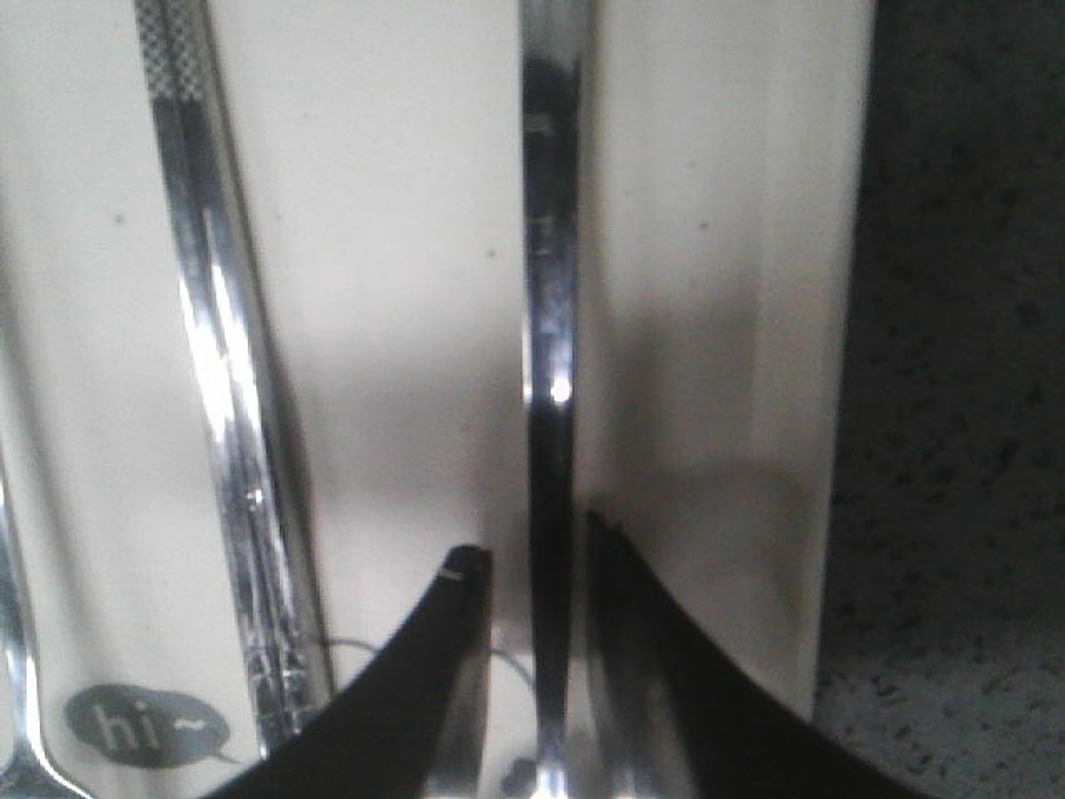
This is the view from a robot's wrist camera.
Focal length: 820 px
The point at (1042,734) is 0.0 inches above the countertop.
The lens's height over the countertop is 4.5 inches.
